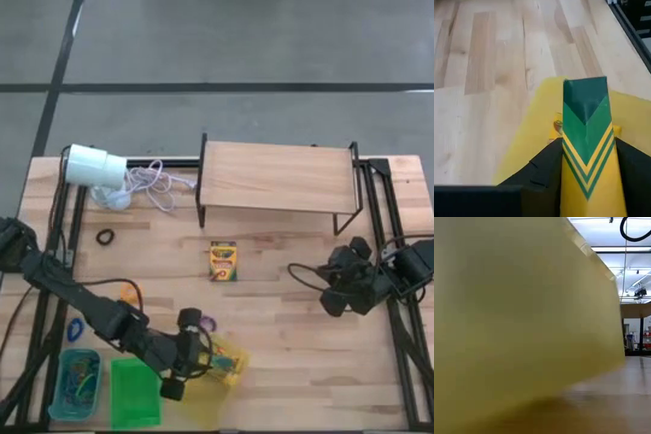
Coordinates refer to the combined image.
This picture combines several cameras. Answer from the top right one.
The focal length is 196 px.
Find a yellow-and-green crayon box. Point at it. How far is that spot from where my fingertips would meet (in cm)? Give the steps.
Where the fingertips would meet: at (588, 144), depth ≈ 11.0 cm
Yellow-and-green crayon box: at (584, 136), depth ≈ 8.8 cm
Forward = object depth − fingertip depth = 8.8 − 11.0 = -2.2 cm
Right of the fingertips ≈ -0.3 cm
Down from the fingertips ≈ -0.8 cm
Straight-line distance = √(forward² + right² + down²) = √((-2.2)² + (-0.3)² + (-0.8)²) = 2.4 cm
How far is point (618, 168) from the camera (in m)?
0.083
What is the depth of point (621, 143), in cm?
9.7
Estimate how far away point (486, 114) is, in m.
0.256
